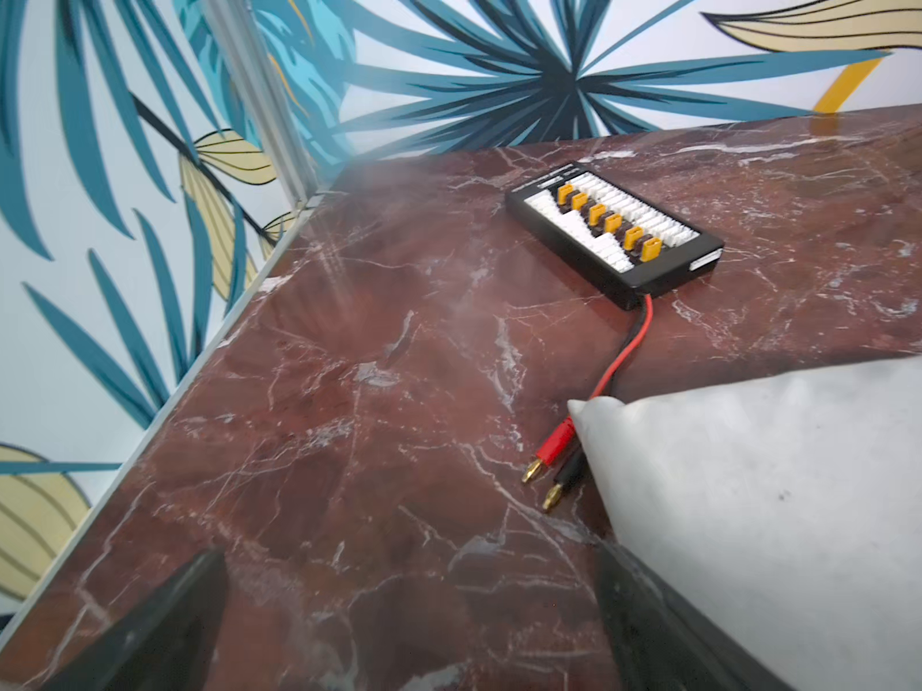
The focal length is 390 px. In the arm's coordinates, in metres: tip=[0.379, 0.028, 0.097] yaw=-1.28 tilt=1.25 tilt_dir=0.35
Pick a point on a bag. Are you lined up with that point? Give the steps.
Bag: at (785, 478)
Going straight down, the gripper lands at: (446, 635)
Gap right in the image ~ 0.115 m
Gap up in the image ~ 0.026 m
Image right, in the arm's axes = (cos(yaw), sin(yaw)) = (cos(-1.28), sin(-1.28)) = (0.287, -0.958)
Image up, in the arm's axes = (-sin(yaw), cos(yaw)) = (0.958, 0.287)
Move = gap right * image right + gap up * image up = 0.115 * (0.287, -0.958) + 0.026 * (0.958, 0.287) = (0.058, -0.103) m
Goal = tip + move = (0.379, 0.028) + (0.058, -0.103) = (0.437, -0.075) m
Length of the move = sqrt(0.058**2 + (-0.103)**2) = 0.118 m
Lined up (within 0.02 m)? 0.118 >= 0.02, so no
